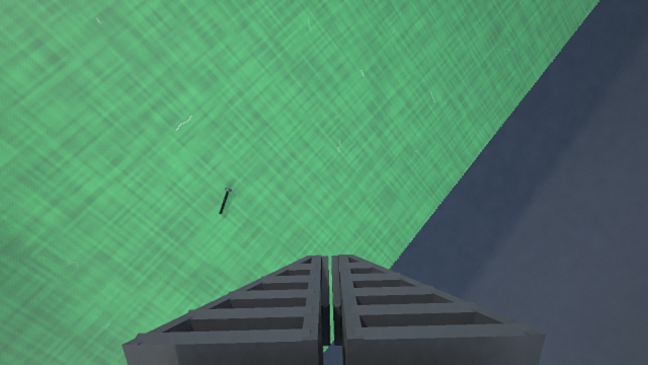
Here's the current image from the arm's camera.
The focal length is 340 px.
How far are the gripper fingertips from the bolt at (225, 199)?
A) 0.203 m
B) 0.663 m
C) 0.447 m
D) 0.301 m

A)

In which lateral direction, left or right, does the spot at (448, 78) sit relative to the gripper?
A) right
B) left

A)

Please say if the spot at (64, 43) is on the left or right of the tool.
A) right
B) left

B)

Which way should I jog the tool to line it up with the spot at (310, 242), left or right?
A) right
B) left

B)

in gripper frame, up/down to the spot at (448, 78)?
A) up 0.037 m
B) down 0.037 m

A)

